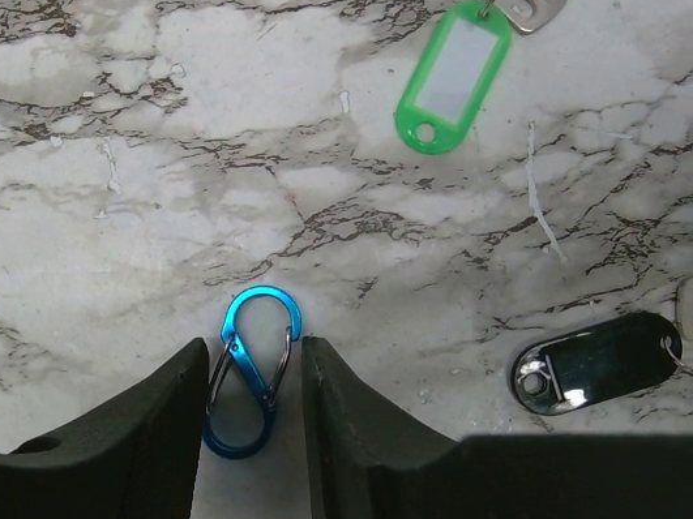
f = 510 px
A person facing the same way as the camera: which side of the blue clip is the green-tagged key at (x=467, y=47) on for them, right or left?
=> right
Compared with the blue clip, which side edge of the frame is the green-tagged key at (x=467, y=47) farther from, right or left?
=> left
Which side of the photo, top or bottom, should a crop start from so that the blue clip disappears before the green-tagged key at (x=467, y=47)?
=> bottom
